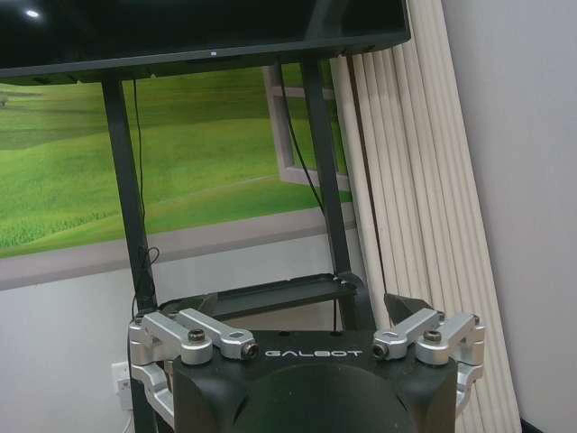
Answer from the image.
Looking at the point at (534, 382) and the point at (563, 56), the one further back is the point at (534, 382).
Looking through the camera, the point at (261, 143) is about 106.6 centimeters away.
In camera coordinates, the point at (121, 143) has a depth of 87.8 centimeters.
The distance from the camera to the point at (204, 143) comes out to 103.7 centimeters.
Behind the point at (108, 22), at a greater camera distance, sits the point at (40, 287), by 19.0 centimeters.
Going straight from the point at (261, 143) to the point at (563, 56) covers 75.1 centimeters.
